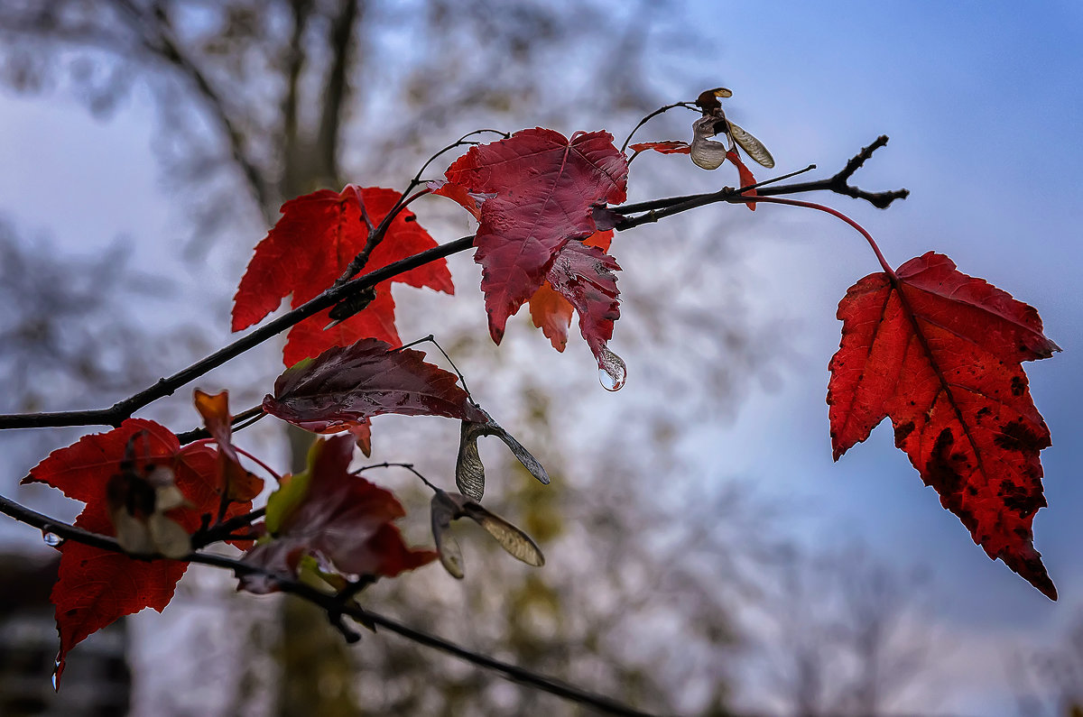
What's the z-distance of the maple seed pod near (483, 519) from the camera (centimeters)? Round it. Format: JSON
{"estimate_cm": 17}
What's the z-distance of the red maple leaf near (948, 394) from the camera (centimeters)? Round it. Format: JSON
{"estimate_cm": 21}
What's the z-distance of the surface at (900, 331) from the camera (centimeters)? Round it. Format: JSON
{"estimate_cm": 22}
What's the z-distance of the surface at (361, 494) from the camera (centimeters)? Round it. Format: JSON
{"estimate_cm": 16}
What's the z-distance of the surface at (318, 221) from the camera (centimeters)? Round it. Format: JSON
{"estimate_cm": 27}
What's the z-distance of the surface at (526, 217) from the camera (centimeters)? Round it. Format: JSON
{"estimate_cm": 19}
